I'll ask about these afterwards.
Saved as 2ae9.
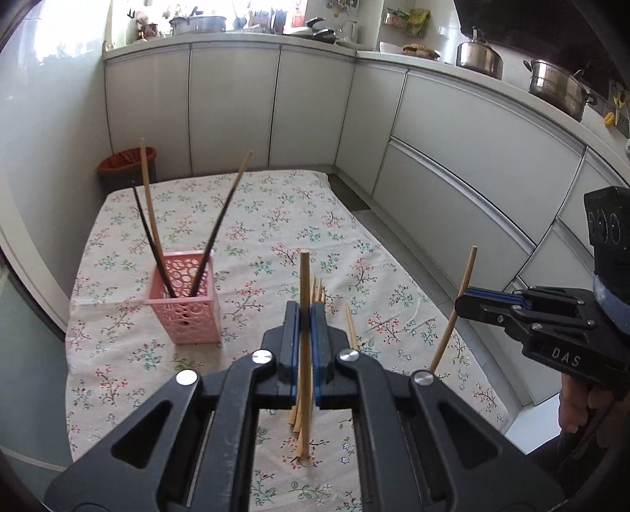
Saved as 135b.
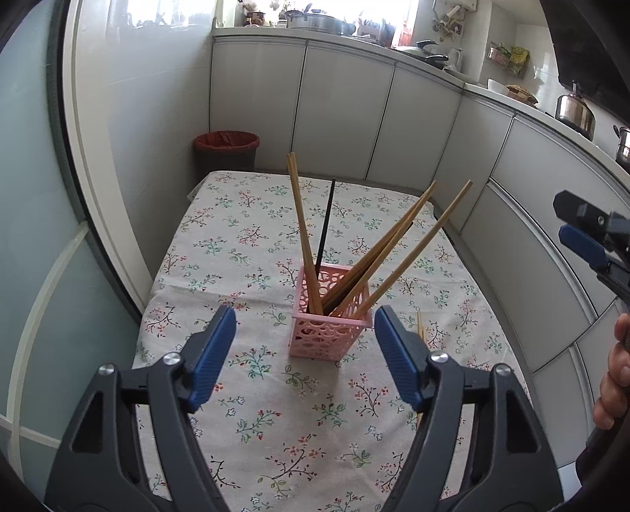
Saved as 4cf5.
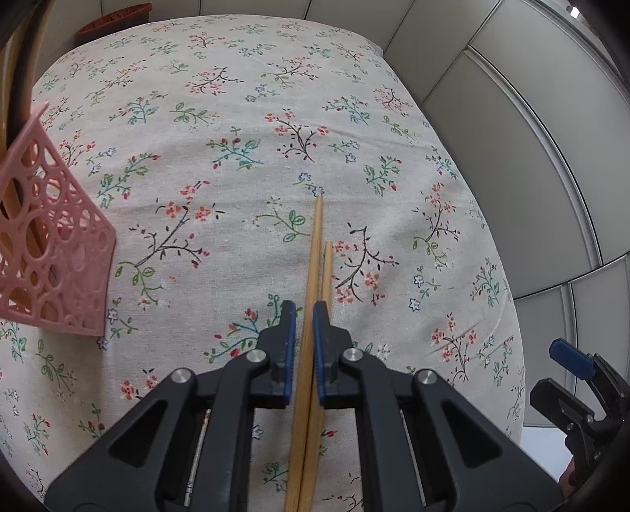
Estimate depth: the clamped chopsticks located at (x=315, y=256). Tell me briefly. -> Around 5.6 inches.
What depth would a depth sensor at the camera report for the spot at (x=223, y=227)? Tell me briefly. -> About 5.4 inches from the camera.
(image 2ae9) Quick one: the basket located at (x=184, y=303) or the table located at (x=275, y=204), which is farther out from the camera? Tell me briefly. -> The table lies farther out.
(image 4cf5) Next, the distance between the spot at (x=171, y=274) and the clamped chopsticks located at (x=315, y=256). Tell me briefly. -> Estimated: 3.3 inches.
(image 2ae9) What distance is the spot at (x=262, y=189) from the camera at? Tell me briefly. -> 22.6 inches from the camera.
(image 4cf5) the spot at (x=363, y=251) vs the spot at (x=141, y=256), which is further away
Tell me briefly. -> Farther: the spot at (x=363, y=251)
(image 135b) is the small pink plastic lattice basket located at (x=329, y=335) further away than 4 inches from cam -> Yes.
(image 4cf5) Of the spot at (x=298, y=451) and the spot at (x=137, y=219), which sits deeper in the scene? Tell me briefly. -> I think the spot at (x=137, y=219).
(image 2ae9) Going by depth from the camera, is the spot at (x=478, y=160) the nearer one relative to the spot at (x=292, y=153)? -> Yes.
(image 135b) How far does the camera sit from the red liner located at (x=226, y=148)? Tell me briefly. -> Roughly 29.8 inches.
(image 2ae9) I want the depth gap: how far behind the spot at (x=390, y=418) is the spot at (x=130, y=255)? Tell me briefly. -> Close to 12.2 inches.
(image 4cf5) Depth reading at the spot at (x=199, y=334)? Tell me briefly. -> 4.5 inches from the camera.
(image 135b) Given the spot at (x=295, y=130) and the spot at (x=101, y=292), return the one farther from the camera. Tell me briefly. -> My answer is the spot at (x=295, y=130).
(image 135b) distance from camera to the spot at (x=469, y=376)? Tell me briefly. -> Estimated at 2.5 inches.
